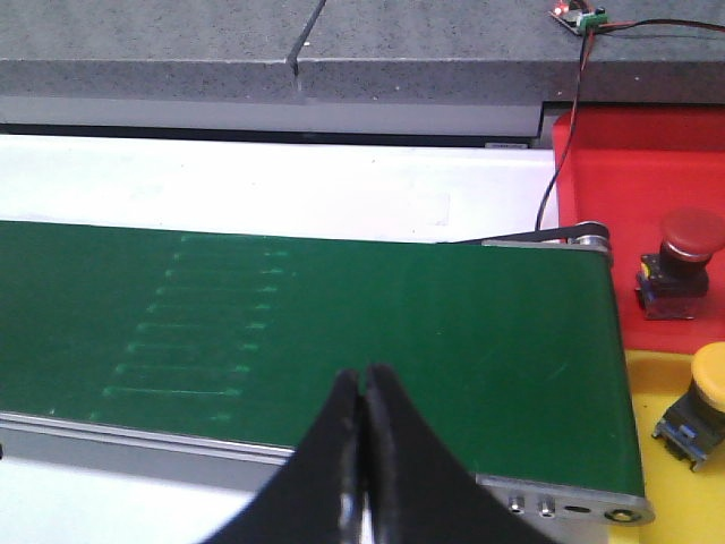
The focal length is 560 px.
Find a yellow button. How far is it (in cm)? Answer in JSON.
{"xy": [708, 363], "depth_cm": 28.1}
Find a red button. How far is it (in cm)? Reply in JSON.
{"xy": [696, 231], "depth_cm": 33.7}
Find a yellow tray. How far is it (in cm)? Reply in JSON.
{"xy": [688, 499], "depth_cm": 30.9}
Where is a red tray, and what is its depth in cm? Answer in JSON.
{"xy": [640, 163], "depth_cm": 49.3}
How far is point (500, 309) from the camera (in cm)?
32.7
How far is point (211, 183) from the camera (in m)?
0.552
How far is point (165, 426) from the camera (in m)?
0.301
